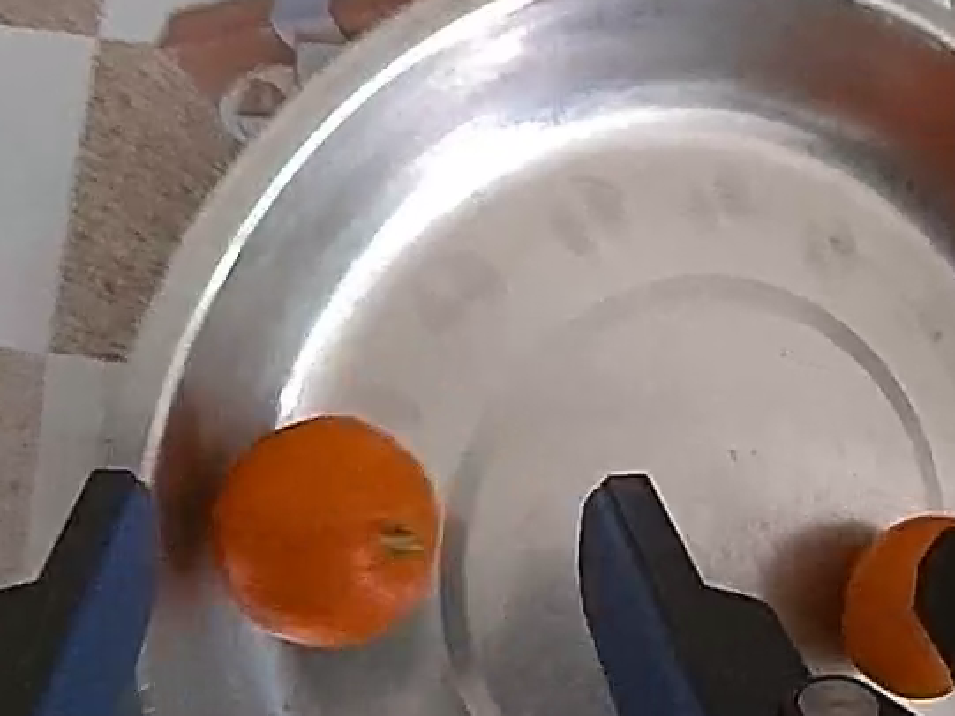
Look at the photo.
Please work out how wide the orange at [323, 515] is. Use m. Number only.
0.034
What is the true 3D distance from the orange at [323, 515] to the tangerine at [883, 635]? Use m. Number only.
0.108
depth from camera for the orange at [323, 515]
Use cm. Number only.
15.6
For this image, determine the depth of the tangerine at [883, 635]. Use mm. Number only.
172
